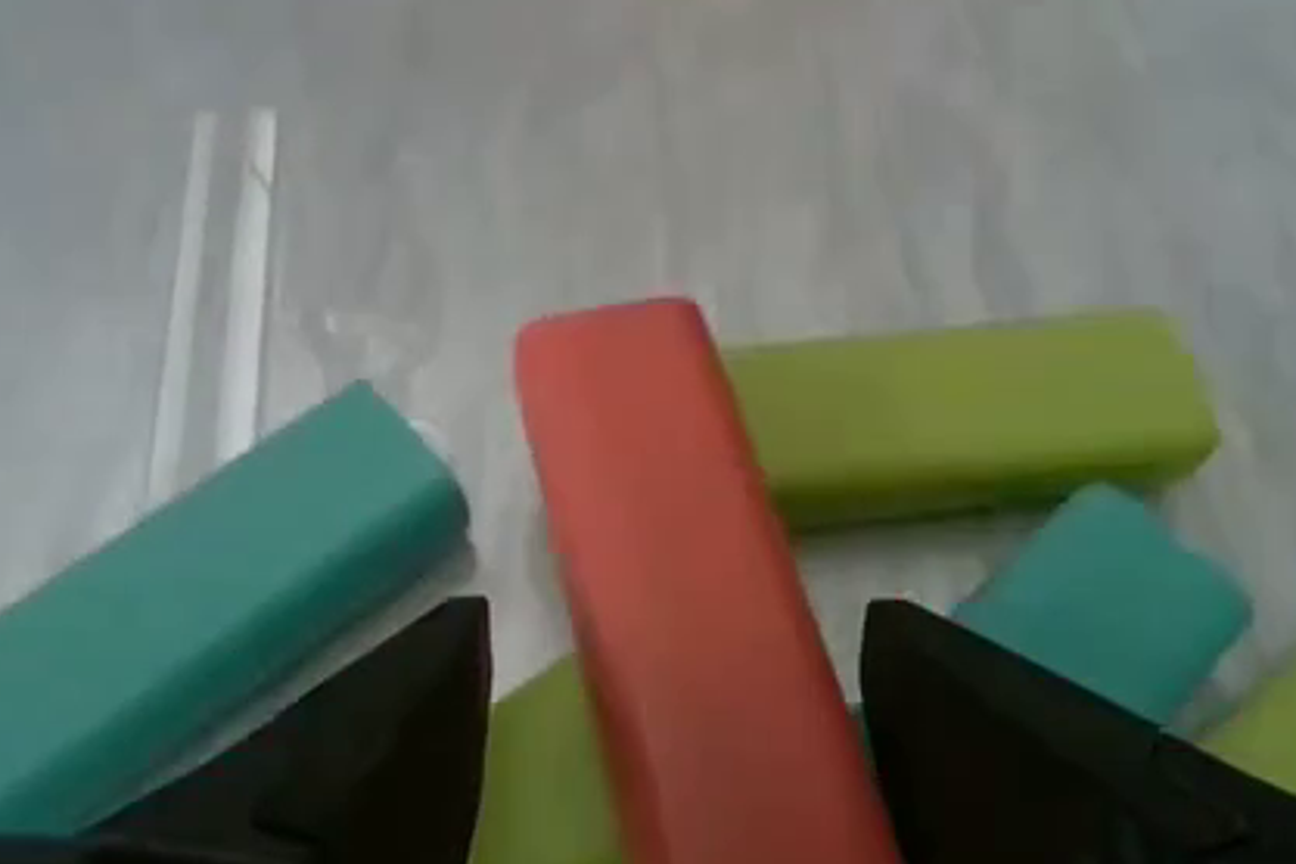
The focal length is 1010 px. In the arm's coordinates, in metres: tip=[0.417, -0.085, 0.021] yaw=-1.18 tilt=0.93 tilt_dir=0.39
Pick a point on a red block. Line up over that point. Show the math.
Red block: pixel (710, 694)
Spot straight below the gripper: (648, 651)
Offset right in the image ≈ 0.005 m
Offset up in the image ≈ -0.009 m
Image right, in the arm's axes = (cos(yaw), sin(yaw)) = (cos(-1.18), sin(-1.18)) = (0.381, -0.925)
Image up, in the arm's axes = (-sin(yaw), cos(yaw)) = (0.925, 0.381)
Move = offset right * image right + offset up * image up = 0.005 * (0.381, -0.925) + (-0.009) * (0.925, 0.381) = (-0.006, -0.008) m
Target = tip + move = (0.417, -0.085) + (-0.006, -0.008) = (0.411, -0.093) m
Length of the move = sqrt((-0.006)^2 + (-0.008)^2) = 0.010 m
Lined up before the move (within 0.02 m)? 0.010 < 0.02, so yes
